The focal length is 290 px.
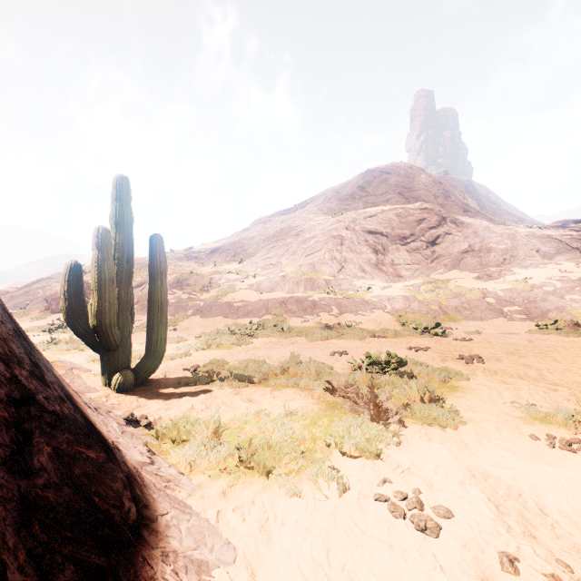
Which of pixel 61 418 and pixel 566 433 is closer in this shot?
pixel 61 418

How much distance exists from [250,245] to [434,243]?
2158cm

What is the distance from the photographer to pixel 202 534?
197 cm

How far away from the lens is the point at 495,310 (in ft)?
48.9

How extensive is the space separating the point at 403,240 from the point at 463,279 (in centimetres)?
748

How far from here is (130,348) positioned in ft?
18.2

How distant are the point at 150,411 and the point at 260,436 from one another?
81.8 inches

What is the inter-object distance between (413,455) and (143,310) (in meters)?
22.4

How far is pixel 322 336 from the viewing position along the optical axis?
37.4 feet

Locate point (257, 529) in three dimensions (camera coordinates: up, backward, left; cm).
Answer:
(-174, -211, 24)

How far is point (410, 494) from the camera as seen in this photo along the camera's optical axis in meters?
2.45

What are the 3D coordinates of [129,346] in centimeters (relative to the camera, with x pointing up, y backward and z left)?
(-105, -549, 304)

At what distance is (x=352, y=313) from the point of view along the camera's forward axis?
16.2m

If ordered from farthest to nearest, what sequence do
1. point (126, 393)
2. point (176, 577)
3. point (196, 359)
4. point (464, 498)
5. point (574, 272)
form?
1. point (574, 272)
2. point (196, 359)
3. point (126, 393)
4. point (464, 498)
5. point (176, 577)

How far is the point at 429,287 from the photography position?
18094 mm

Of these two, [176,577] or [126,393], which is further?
[126,393]

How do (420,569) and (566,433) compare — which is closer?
(420,569)

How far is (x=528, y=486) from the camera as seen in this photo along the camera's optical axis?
2615mm

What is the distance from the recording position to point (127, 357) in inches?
215

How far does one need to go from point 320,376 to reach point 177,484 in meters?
3.85

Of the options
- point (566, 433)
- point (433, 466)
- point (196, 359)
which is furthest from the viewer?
point (196, 359)

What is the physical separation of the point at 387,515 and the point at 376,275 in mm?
21560

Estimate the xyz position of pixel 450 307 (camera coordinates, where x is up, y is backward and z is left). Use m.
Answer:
(-0.92, -15.83, -8.73)
